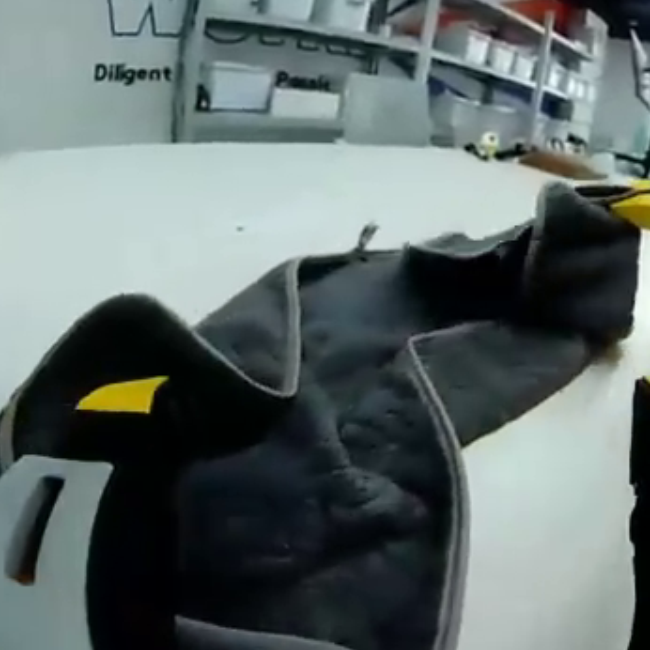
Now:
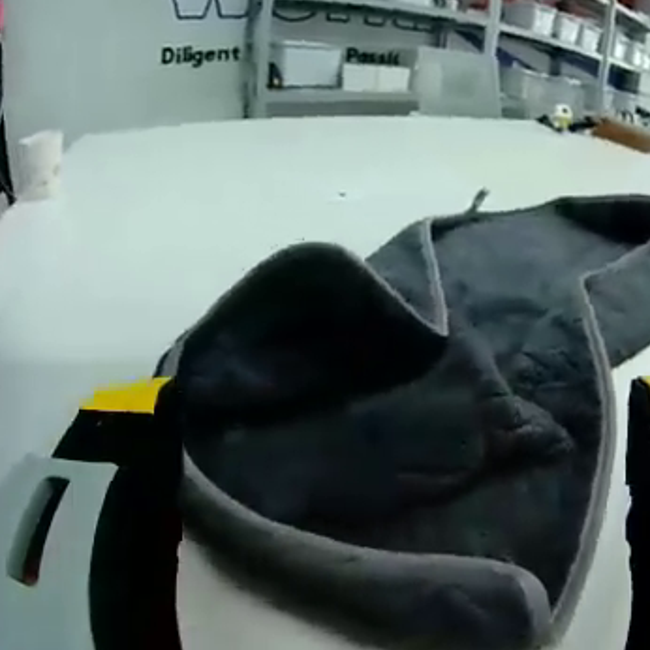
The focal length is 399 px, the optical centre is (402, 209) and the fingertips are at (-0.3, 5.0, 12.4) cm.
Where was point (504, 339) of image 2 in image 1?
[345, 403]
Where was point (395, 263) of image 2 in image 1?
[258, 307]
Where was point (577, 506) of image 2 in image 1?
[435, 583]
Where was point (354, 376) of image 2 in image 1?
[195, 437]
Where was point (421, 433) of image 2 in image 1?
[257, 503]
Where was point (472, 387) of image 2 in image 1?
[312, 458]
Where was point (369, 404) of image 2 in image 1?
[209, 471]
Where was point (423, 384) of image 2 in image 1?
[264, 450]
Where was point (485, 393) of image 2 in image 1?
[325, 465]
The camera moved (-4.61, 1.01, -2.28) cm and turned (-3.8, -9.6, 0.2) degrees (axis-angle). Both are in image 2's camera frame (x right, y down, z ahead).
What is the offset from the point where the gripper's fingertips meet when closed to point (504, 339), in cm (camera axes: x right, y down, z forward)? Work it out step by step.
In image 1: (345, 403)
Lens distortion: too large to triangulate
Estimated depth ≈ 24.5 cm
Right of the camera ≈ 6.7 cm
Down from the camera ≈ 8.5 cm
Offset = (right, down, depth) - fingertips = (6.7, 8.5, 24.5) - (-0.3, 5.0, 12.4) = (7.0, 3.5, 12.1) cm
Between the fingers? no
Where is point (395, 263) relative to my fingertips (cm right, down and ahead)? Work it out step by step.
In image 1: (258, 307)
Lens distortion: too large to triangulate
Estimated depth ≈ 31.5 cm
Right of the camera = (x - centre x) * depth / focal length = (395 - 402) * 31.5 / 399 = -0.6 cm
Down from the camera = (y - centre y) * depth / focal length = (263 - 209) * 31.5 / 399 = 4.3 cm
Offset = (right, down, depth) - fingertips = (-0.6, 4.3, 31.5) - (-0.3, 5.0, 12.4) = (-0.3, -0.7, 19.1) cm
Between the fingers? no
